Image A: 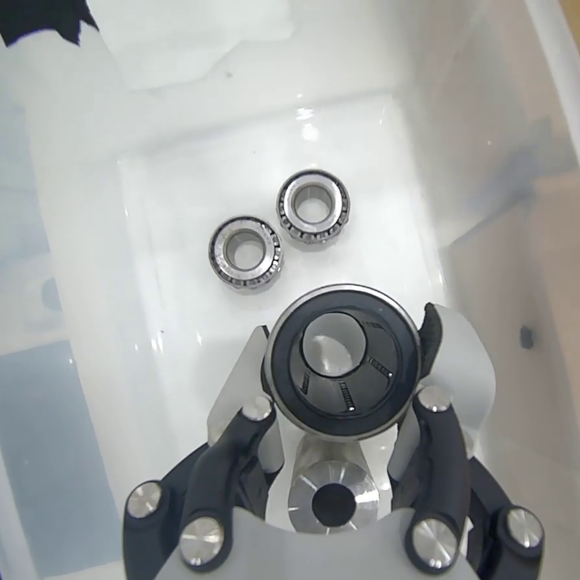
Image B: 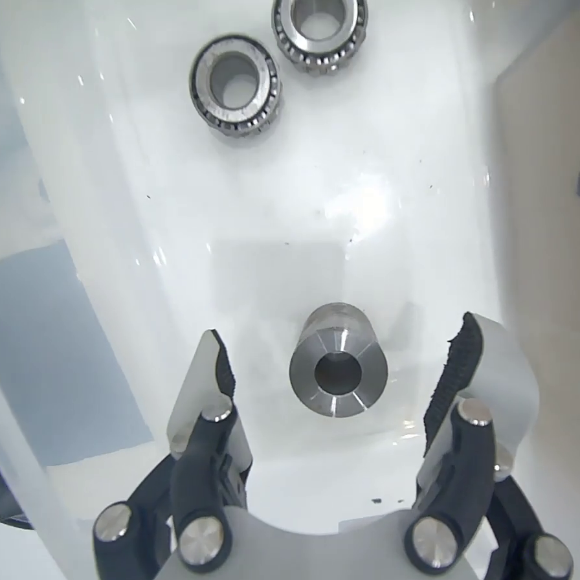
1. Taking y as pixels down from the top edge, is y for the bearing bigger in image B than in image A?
no
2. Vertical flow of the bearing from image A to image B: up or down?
up
